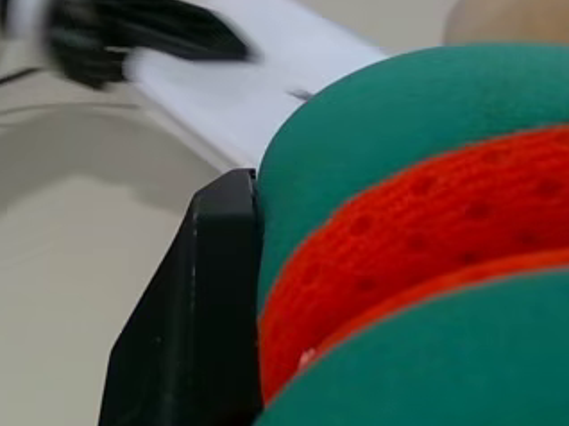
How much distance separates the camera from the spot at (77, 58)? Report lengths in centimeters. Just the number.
33.0

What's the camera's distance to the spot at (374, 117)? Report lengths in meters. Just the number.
0.066

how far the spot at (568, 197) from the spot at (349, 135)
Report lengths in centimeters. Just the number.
2.0

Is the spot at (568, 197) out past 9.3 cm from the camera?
No

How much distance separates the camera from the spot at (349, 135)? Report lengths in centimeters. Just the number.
6.8

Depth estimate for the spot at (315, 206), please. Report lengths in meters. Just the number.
0.067

